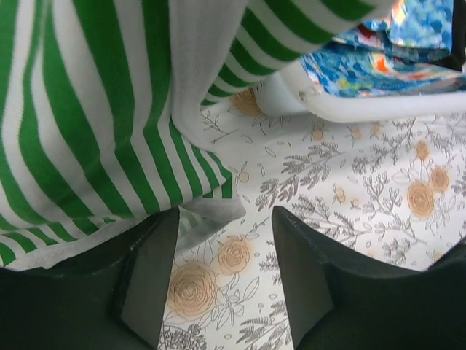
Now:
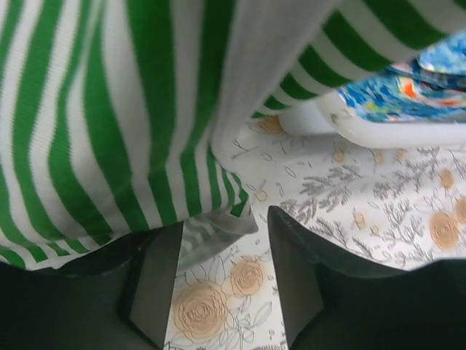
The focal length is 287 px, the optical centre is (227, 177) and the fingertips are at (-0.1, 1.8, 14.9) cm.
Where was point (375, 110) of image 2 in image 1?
[347, 87]
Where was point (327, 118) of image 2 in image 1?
[296, 96]
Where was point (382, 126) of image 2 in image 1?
[352, 101]
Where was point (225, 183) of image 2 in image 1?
[201, 164]
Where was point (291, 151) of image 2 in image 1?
[270, 132]
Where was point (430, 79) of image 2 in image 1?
[401, 54]
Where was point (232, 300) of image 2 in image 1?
[221, 277]
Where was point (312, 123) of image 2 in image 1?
[287, 103]
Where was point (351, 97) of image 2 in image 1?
[324, 75]
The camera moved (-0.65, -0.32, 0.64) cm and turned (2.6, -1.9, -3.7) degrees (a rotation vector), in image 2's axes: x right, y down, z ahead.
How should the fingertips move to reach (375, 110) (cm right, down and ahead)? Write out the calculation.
Match in image 1: (347, 87)
Lens distortion: small
With the camera's turn undone = (347, 87) rotated by (-2.6, 1.9, 3.7) degrees = (362, 108)
Shift in x = 362 − 375 = -13 px
Pixels from centre = 362 − 227 = 135 px
Depth = (focal length × move right − pixels from centre × move ahead) / shift = (287 × (-0.65) − 135 × 0.64) / (-13) = (-186.55 − 86.4) / (-13) = -272.95 / (-13) = 21.0 cm
Right of the camera ≈ 11.0 cm
Down from the camera ≈ -5.0 cm
From the fingertips = (right, down, depth) − fingertips = (11.0, -5.0, 21.0) − (-0.1, 1.8, 14.9) = (11.1, -6.8, 6.1) cm
Between the fingers? no
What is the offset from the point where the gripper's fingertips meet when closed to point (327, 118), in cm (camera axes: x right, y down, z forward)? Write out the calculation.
Match in image 1: (296, 96)
Lens distortion: small
With the camera's turn undone = (296, 96) rotated by (-2.6, 1.9, 3.7) degrees = (310, 114)
Shift in x = 310 − 327 = -17 px
Pixels from centre = 310 − 227 = 83 px
Depth = (focal length × move right − pixels from centre × move ahead) / shift = (287 × (-0.65) − 83 × 0.64) / (-17) = (-186.55 − 53.12) / (-17) = -239.67 / (-17) = 14.1 cm
Right of the camera = (x − centre x) × depth / focal length = (327 − 227) × 14.1 / 287 = 4.9 cm
Down from the camera = (y − centre y) × depth / focal length = (118 − 177) × 14.1 / 287 = -2.9 cm
From the fingertips = (right, down, depth) − fingertips = (4.9, -2.9, 14.1) − (-0.1, 1.8, 14.9) = (5.0, -4.7, -0.8) cm
Between the fingers? no
